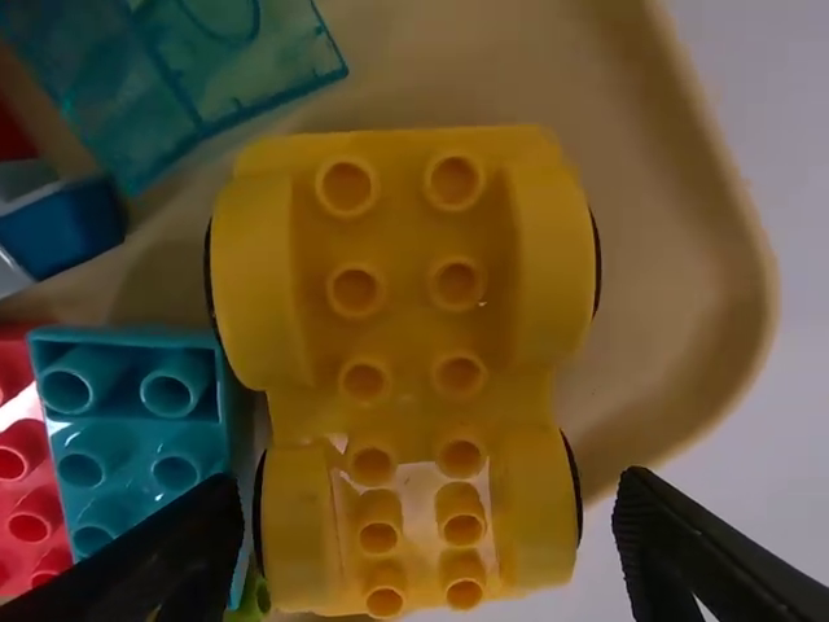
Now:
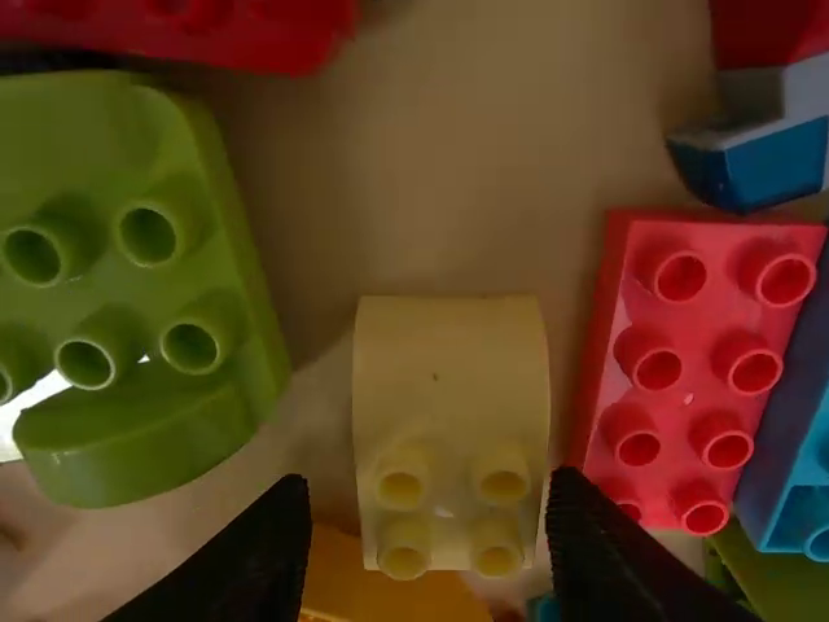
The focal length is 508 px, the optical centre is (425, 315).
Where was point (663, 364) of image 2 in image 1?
out of view
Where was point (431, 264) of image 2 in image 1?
out of view
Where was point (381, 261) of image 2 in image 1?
out of view
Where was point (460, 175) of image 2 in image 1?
out of view
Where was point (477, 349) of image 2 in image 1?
out of view
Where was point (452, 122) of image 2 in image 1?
out of view
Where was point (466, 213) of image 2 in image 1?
out of view
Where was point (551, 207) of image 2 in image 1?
out of view
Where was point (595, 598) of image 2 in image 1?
on the gripper
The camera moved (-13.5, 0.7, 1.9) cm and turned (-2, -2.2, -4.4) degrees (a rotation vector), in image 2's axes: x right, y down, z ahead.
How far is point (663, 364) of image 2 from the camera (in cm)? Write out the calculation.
Same point in image 1: out of view, so can't triangulate
Depth ≈ 8.9 cm
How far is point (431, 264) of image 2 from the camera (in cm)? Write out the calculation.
Same point in image 1: out of view, so can't triangulate
Depth ≈ 9.2 cm
